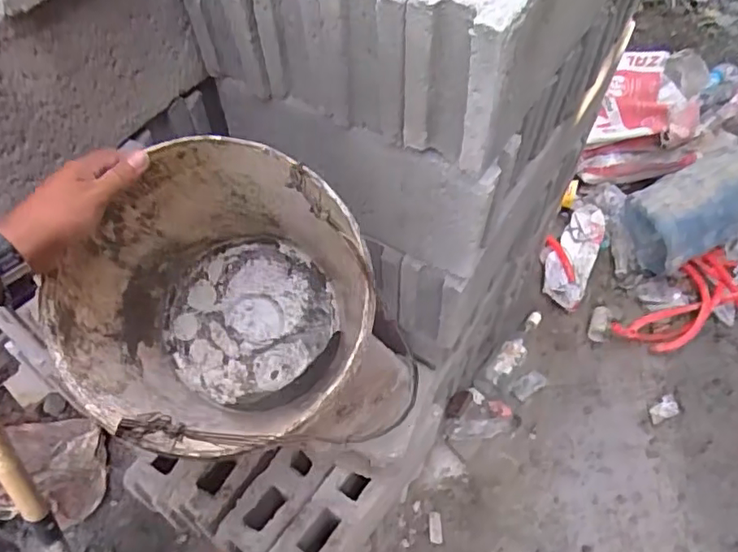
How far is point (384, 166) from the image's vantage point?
72.0cm

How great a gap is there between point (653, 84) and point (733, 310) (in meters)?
0.73

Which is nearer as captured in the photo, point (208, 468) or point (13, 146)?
point (13, 146)

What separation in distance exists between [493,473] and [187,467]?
72.7 centimetres

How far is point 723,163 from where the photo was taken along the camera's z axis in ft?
4.88

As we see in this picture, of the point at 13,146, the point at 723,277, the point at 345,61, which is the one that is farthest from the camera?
the point at 723,277

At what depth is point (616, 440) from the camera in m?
1.48

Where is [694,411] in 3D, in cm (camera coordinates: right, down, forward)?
(81.8, 34.2, 150.0)

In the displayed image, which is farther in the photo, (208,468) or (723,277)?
(723,277)

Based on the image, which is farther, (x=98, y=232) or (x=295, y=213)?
(x=295, y=213)

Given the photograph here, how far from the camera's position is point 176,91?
29.11 inches

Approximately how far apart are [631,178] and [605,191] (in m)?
0.08

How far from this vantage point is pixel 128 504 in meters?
1.36

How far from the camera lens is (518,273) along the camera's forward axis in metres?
1.45

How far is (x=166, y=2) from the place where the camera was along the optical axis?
2.170 ft

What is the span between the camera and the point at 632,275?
170.6 centimetres

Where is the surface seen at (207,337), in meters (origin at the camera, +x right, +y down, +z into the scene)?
(-0.239, 0.091, 0.885)

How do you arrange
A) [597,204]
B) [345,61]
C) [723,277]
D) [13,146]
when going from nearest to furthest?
1. [13,146]
2. [345,61]
3. [723,277]
4. [597,204]

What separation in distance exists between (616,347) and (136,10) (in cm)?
140.5

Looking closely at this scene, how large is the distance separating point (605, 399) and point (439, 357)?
0.64m

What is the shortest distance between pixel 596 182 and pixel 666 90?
370 mm

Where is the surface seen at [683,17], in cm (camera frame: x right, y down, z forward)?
(108.5, -89.2, 205.6)

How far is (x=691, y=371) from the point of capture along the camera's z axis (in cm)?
153.2
